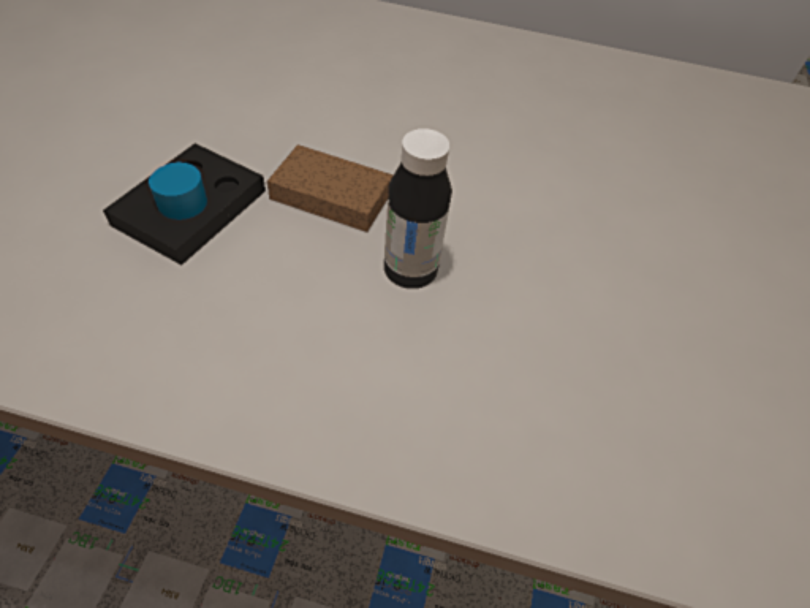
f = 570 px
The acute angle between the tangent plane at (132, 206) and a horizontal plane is 0°.
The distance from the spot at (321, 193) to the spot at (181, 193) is 0.108 m.
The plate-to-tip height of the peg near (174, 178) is 0.025 m.
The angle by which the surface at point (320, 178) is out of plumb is 90°.
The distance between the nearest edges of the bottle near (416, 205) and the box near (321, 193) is 0.029 m.
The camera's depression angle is 53°.
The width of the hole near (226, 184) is 0.020 m.
